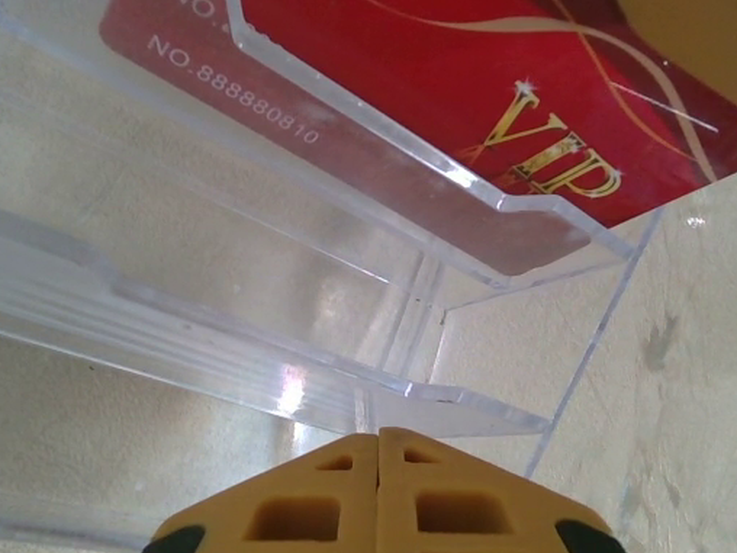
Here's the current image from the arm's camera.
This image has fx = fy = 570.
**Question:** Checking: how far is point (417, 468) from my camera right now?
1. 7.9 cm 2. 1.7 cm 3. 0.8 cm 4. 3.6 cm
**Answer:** 1.

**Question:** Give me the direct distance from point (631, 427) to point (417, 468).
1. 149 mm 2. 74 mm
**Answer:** 1.

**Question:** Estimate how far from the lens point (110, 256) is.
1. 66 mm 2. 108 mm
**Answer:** 2.

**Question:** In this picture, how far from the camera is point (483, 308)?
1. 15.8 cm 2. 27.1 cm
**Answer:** 1.

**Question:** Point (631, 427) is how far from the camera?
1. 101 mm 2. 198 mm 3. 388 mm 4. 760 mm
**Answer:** 2.

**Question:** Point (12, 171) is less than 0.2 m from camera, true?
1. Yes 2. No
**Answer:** 1.

